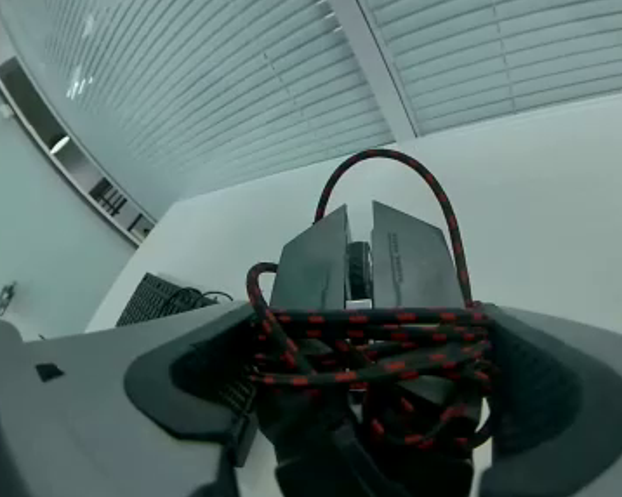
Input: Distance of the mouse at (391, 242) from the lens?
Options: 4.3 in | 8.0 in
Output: 4.3 in
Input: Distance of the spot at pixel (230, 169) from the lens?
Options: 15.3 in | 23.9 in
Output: 23.9 in
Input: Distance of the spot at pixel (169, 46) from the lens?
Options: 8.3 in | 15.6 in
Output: 15.6 in
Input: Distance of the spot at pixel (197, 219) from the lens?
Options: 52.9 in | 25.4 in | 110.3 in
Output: 25.4 in
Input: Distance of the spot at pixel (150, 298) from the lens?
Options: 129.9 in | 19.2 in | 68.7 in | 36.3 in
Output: 19.2 in
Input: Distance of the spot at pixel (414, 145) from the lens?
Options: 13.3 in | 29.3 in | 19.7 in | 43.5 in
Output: 13.3 in
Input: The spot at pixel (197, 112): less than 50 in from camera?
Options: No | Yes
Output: Yes
